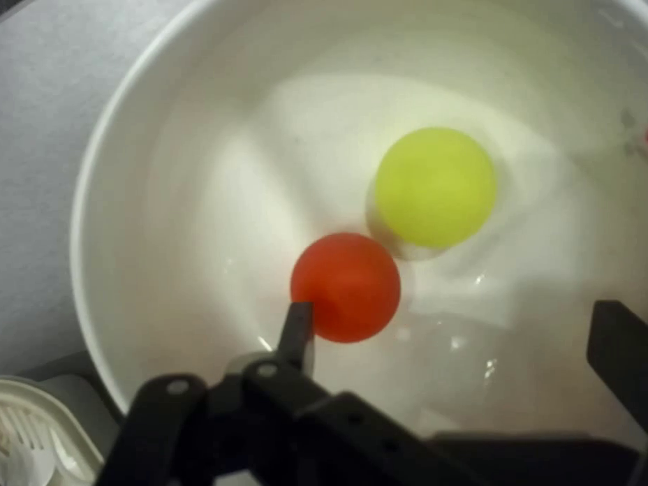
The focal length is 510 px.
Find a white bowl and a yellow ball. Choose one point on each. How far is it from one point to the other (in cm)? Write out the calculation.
White bowl: at (84, 231), depth ~ 14.7 cm
Yellow ball: at (435, 187), depth ~ 16.8 cm
Offset in the image plane ~ 10.5 cm
Depth offset = 16.8 - 14.7 = 2.1 cm
Straight-line distance = sqrt(offset in the image plane**2 + depth offset**2) = sqrt(10.5**2 + 2.1**2) = 10.7 cm
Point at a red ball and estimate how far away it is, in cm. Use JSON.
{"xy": [348, 283], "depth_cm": 16.2}
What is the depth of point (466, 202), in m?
0.171
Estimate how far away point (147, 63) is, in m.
0.129
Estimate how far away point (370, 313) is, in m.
0.166
